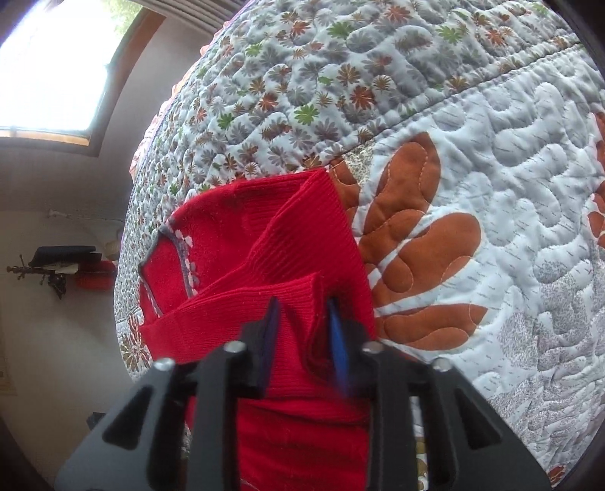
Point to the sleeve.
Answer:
(265,298)

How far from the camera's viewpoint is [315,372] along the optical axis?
121 mm

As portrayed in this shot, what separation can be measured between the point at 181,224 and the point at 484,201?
227mm

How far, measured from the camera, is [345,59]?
3.76 inches

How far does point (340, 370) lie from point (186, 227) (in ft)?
0.569

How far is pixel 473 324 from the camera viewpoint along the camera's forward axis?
0.089 metres

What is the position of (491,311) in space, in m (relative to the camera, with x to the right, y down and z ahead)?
(0.094, 0.032, 0.085)

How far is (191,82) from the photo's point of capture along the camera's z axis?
0.156 meters

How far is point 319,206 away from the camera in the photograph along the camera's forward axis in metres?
0.114

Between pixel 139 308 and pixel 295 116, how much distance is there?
1.675 ft

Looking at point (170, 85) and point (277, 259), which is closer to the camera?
point (277, 259)

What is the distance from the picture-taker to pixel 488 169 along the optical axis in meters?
0.083

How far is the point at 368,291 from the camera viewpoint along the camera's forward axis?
0.116 m

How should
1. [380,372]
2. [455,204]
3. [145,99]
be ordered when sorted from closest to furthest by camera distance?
[380,372] → [455,204] → [145,99]

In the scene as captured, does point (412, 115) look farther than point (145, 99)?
No

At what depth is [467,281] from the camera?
0.092m

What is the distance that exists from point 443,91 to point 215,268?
198mm

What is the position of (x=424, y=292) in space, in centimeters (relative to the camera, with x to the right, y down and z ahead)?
(6.0, 2.3, 10.4)
